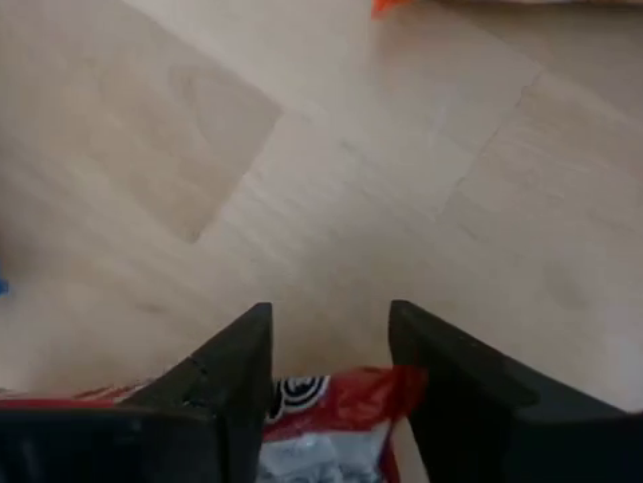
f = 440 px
In this image, the depth of pixel (626,193) is roughly 11 cm.
The distance of pixel (418,364) from pixel (626,193) is about 7 cm.
The range from the camera to pixel (101,243) is 13 cm.
